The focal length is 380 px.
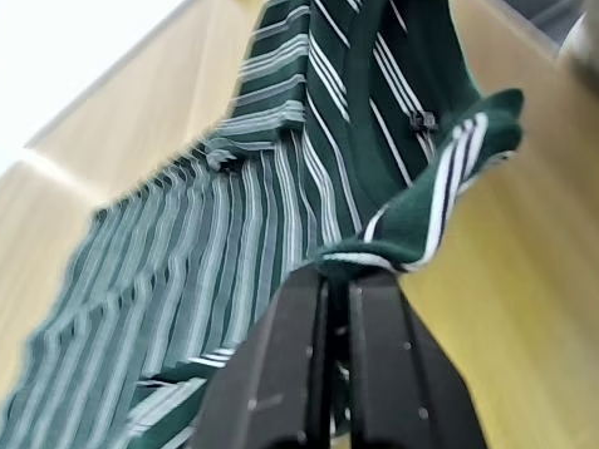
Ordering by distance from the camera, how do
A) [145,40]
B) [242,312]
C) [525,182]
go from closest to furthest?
[525,182] → [242,312] → [145,40]

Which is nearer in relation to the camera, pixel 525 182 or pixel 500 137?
pixel 500 137

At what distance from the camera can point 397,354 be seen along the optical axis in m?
0.06

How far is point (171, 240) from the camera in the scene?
0.29 m

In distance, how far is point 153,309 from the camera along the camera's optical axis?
0.26 metres

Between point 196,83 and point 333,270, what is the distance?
0.46 metres

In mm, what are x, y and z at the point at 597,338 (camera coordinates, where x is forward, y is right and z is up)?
(121, 100, -38)

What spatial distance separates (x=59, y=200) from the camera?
524mm

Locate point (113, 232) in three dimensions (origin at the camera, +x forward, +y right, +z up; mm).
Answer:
(362, -168, -7)

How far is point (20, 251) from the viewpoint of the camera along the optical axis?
497mm

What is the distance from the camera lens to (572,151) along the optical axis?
16.0 centimetres

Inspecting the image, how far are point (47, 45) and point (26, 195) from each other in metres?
0.37

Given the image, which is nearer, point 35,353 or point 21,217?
point 35,353

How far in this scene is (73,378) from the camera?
0.26m

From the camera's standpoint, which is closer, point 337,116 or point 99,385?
point 337,116

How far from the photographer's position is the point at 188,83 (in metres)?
0.50

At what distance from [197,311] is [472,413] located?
0.651 ft

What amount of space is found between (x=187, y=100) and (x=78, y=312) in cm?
27.0

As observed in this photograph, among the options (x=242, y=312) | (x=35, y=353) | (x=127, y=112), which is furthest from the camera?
(x=127, y=112)

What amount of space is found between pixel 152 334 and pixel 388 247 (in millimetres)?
200

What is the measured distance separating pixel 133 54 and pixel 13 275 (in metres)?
0.48

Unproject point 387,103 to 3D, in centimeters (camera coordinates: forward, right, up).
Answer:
(18.4, 4.3, 6.0)

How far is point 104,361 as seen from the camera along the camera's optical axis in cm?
25.3
